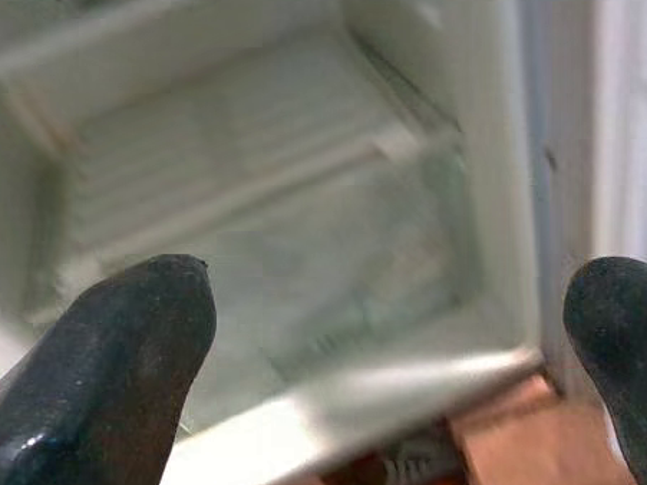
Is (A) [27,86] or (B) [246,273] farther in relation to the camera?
(A) [27,86]

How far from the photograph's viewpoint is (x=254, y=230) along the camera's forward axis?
48.0cm

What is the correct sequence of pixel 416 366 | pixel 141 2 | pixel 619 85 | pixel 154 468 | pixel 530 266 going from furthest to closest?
pixel 416 366
pixel 530 266
pixel 141 2
pixel 619 85
pixel 154 468

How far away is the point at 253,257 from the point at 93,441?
0.437 m

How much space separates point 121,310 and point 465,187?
472mm

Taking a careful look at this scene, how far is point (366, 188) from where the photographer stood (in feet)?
1.599

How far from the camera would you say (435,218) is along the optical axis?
0.534 meters

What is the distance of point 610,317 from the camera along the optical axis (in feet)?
0.287

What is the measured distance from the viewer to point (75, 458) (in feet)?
0.197

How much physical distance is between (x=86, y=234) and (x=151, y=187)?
65mm

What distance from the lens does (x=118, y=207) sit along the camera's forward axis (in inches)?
19.81

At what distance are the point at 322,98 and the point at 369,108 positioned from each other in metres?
0.055

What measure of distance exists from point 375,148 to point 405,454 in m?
0.458

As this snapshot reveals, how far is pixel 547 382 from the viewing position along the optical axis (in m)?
0.572

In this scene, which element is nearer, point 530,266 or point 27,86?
point 530,266

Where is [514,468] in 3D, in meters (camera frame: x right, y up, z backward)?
(0.177, -0.210, -0.531)

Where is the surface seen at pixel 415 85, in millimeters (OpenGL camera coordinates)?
(79, 136, -505)

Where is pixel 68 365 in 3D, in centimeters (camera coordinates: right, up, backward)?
(-2.8, -1.3, -6.5)

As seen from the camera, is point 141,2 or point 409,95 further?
point 409,95

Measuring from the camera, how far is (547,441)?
0.537 meters

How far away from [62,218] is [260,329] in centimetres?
19.7

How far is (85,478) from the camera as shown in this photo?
0.204ft

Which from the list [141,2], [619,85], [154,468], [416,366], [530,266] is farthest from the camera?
[416,366]
